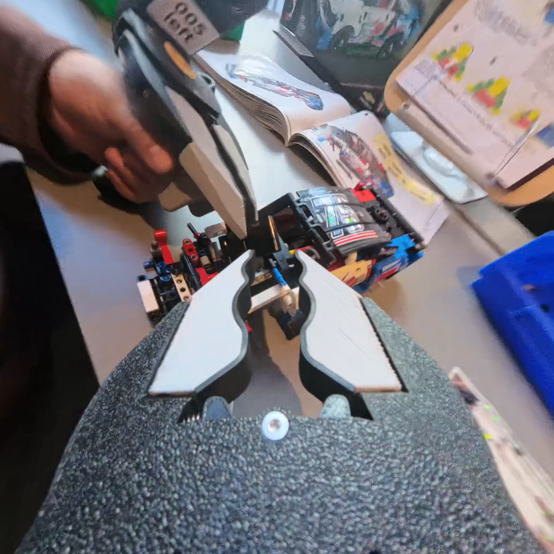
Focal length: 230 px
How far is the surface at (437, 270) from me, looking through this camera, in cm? The surface at (437, 270) is at a depth of 33.3 centimetres.
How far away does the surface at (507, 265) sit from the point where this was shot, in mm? From the viewpoint of this photo, the surface at (507, 265) is 303 millimetres away.
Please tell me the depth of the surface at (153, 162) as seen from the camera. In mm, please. From the lens, the surface at (153, 162) is about 157 millimetres away.
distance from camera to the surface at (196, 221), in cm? The surface at (196, 221) lies at roughly 24.4 centimetres from the camera.
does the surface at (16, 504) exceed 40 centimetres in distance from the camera No.
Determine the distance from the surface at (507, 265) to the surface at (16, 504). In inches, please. Measured point to point, the surface at (507, 265) and the surface at (16, 504) are 21.3 inches apart.
